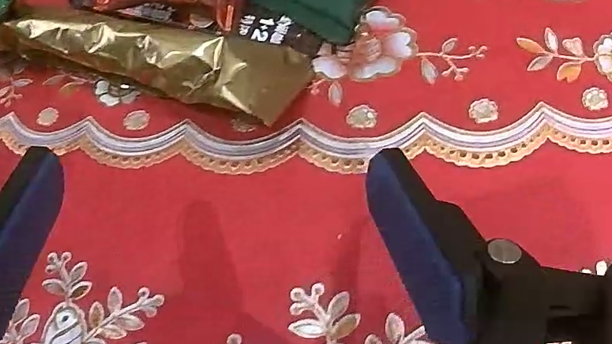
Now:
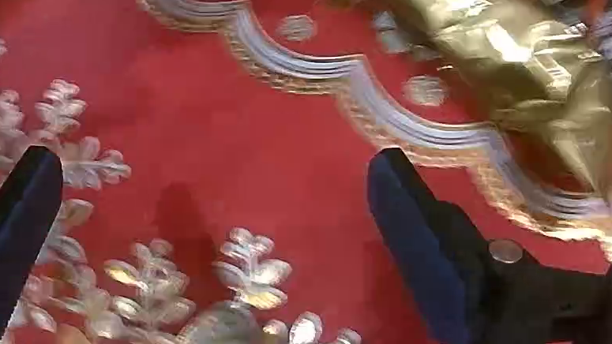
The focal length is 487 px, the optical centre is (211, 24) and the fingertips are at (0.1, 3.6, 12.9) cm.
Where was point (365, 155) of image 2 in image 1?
[111, 175]
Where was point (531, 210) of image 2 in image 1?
[233, 161]
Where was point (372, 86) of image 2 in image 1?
[101, 132]
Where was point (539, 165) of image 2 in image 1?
[232, 130]
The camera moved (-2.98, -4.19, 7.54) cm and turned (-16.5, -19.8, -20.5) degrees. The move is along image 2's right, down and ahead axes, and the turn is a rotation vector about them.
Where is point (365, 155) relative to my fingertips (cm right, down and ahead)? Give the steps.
In image 1: (111, 175)
Lens distortion: large, but it has little effect on this depth
Without the rotation = (111, 175) rotated by (16.5, 19.8, 20.5) degrees = (260, 18)
Parallax in y = 18 - 155 = -137 px
Pixels from centre = 18 - 24 = -6 px
Depth = (focal length × move down - pixels from centre × move ahead) / parallax = (487 × (-4.19) - (-6) × 7.54) / (-137) = (-2040.53 - (-45.24)) / (-137) = -1995.29 / (-137) = 14.6 cm
Right of the camera ≈ 4.9 cm
Down from the camera ≈ 4.2 cm
Offset = (right, down, depth) - fingertips = (4.9, 4.2, 14.6) - (0.1, 3.6, 12.9) = (4.8, 0.6, 1.7) cm
Would the fingertips close on that exact spot? maybe
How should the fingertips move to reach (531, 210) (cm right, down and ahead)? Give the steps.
In image 1: (233, 161)
Lens distortion: too large to triangulate
Depth ≈ 11.2 cm
Right of the camera ≈ 9.4 cm
Down from the camera ≈ 5.5 cm
Offset = (right, down, depth) - fingertips = (9.4, 5.5, 11.2) - (0.1, 3.6, 12.9) = (9.3, 1.9, -1.7) cm
Would the fingertips close on that exact spot? no
